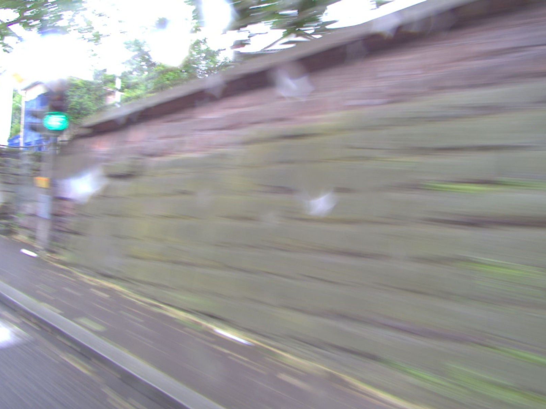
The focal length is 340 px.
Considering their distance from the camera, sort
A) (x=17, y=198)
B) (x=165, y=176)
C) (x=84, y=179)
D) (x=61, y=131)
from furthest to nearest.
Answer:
(x=17, y=198) > (x=61, y=131) > (x=84, y=179) > (x=165, y=176)

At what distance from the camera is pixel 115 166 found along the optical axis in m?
5.47

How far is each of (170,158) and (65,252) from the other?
329cm

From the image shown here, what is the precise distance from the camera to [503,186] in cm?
258

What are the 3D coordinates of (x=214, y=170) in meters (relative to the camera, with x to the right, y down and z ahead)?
(-0.73, -0.42, 4.31)

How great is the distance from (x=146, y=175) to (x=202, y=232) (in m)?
1.53

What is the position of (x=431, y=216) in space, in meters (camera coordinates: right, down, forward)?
(1.33, 0.09, 2.77)

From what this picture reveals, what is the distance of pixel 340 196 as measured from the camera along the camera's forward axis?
3.30 metres

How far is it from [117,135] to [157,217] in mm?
1995

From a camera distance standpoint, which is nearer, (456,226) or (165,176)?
(456,226)

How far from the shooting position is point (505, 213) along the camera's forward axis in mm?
2463

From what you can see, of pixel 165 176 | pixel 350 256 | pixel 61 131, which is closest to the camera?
pixel 350 256

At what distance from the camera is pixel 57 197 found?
6871 millimetres

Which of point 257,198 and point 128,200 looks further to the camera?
point 128,200

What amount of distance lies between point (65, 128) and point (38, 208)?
199 centimetres

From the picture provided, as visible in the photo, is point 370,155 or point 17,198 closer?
point 370,155

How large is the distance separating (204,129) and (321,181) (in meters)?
2.04

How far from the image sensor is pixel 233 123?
432cm

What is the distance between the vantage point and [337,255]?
3.14 m

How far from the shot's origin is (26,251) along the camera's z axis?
6.57 m

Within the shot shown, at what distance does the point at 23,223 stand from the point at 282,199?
23.2 ft

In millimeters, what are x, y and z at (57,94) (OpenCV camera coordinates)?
(-4081, -2009, 6554)

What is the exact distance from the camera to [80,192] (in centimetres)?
591
